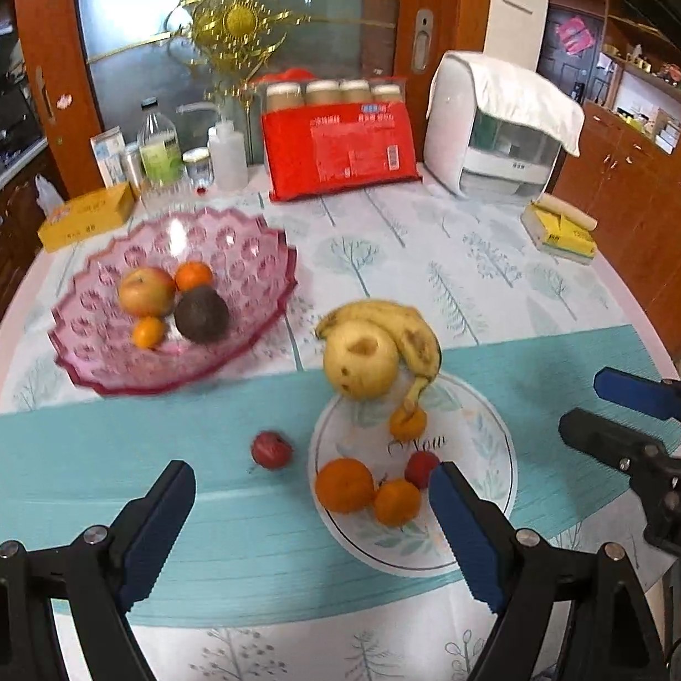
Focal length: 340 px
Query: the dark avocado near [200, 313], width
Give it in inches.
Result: 2.1
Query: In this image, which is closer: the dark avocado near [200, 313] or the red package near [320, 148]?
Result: dark avocado
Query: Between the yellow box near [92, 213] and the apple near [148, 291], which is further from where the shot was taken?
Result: yellow box
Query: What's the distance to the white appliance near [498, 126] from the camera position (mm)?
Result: 397
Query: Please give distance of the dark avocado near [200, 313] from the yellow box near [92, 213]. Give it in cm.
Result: 38.1
